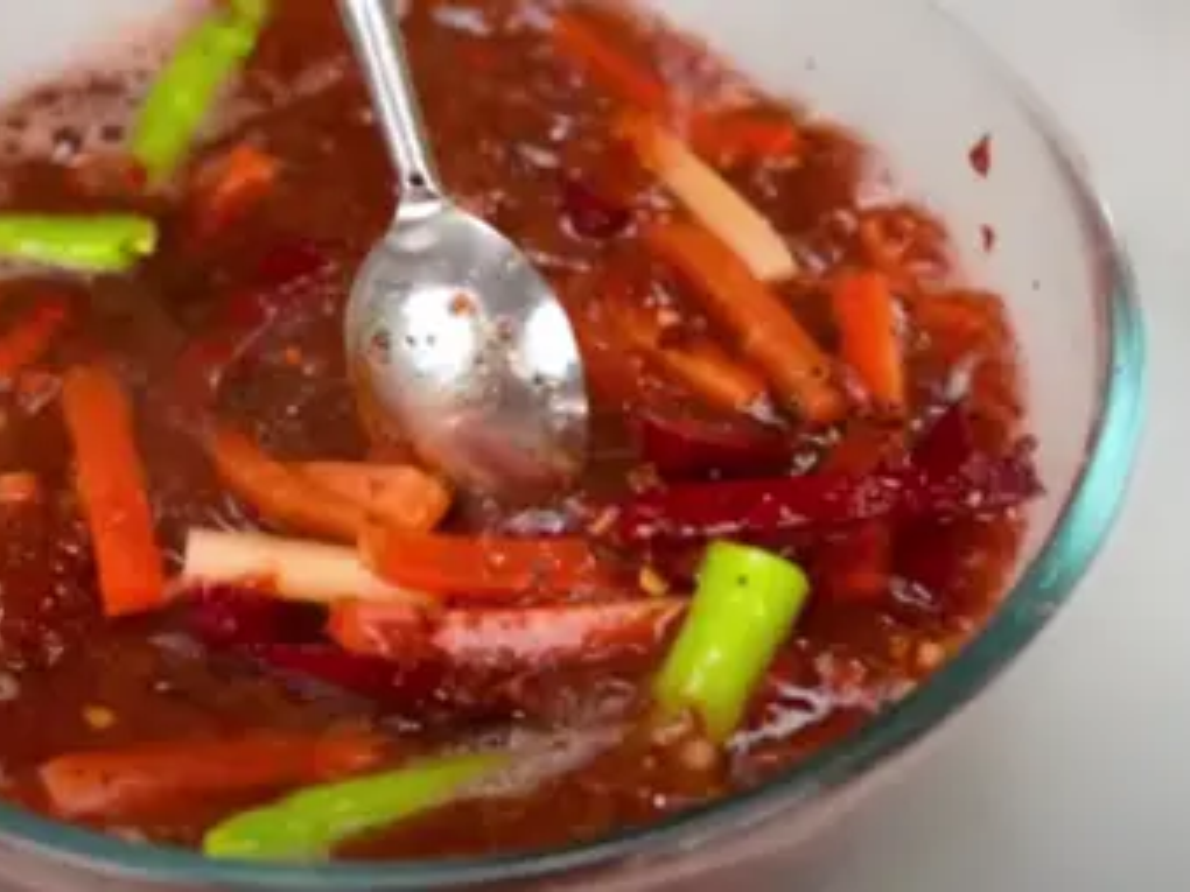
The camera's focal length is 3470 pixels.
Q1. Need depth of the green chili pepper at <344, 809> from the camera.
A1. 0.535 meters.

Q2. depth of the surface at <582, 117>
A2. 0.694 meters.

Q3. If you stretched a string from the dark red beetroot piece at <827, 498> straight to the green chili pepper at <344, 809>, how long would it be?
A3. 0.105 meters.

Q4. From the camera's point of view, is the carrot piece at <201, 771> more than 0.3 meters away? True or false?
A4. True.

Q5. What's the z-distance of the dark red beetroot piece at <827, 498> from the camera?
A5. 0.584 meters.

